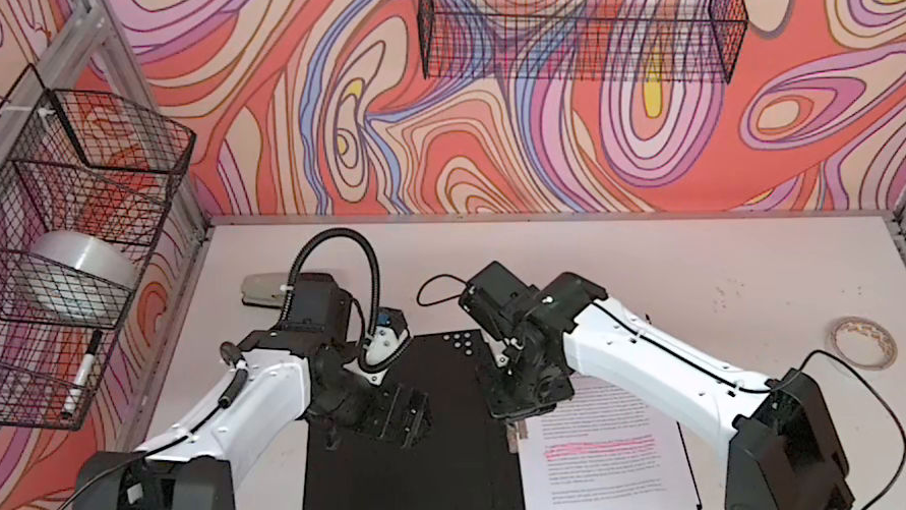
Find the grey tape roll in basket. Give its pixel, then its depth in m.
(115, 267), 0.750 m
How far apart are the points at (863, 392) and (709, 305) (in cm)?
53.0
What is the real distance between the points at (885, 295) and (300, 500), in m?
0.898
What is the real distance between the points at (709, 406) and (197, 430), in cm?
37.9
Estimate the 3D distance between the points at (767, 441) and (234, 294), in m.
0.844
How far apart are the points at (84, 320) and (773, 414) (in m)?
0.677
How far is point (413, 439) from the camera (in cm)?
82.1
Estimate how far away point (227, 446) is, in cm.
51.5
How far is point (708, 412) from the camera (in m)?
0.584
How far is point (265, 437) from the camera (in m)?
0.590
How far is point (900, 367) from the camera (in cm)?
105.2
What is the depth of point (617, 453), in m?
0.962
